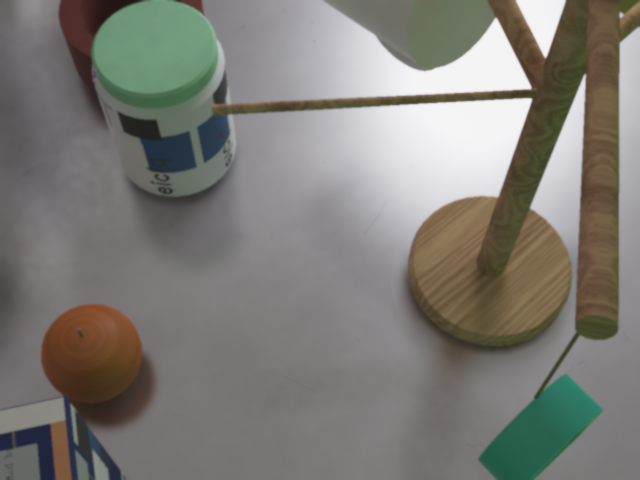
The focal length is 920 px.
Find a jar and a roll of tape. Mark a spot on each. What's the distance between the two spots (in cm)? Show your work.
Jar: pixel (164, 96), depth: about 56.5 cm
Roll of tape: pixel (541, 431), depth: about 33.4 cm
Gap in the image plane: about 23.7 cm
Depth gap = 56.5 - 33.4 = 23.1 cm
Straight-line distance = sqrt(gap in the image plane^2 + depth gap^2) = sqrt(23.7^2 + 23.1^2) = 33.1 cm
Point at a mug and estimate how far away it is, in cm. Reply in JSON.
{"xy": [421, 27], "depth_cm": 52.0}
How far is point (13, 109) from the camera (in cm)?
70.4
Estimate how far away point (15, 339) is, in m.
0.62
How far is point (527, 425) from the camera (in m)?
0.34
